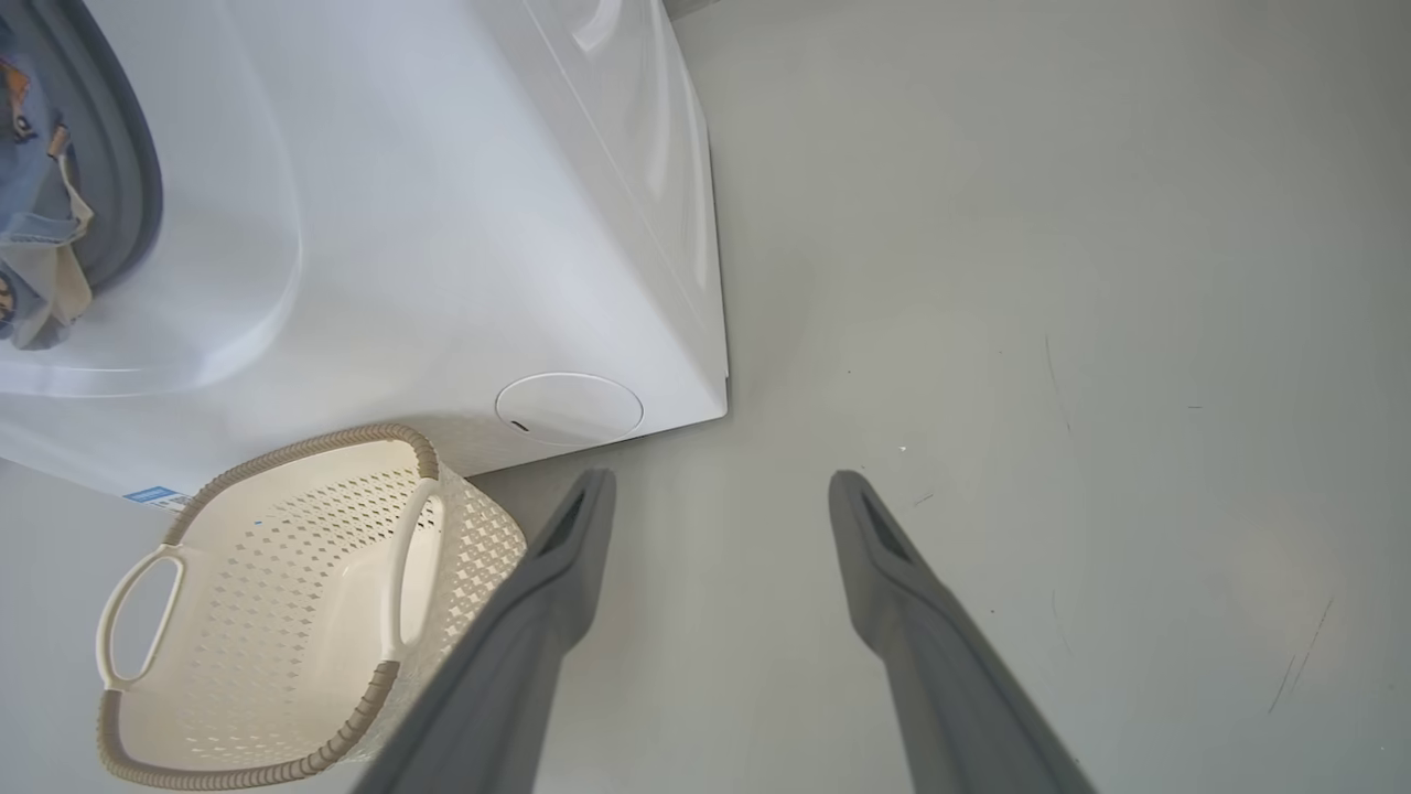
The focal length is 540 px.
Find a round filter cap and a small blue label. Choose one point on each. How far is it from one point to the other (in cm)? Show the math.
Round filter cap: at (568, 407), depth: about 41.2 cm
Small blue label: at (150, 494), depth: about 47.3 cm
Offset across the image: about 41.4 cm
Depth offset = 47.3 - 41.2 = 6.1 cm
Straight-line distance = sqrt(offset across the image^2 + depth offset^2) = sqrt(41.4^2 + 6.1^2) = 41.8 cm
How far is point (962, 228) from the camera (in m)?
0.461
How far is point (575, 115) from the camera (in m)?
0.254
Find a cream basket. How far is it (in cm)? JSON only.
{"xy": [308, 448], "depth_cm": 41.2}
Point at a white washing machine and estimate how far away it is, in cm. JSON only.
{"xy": [440, 221], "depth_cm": 25.3}
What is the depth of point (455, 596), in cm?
33.1
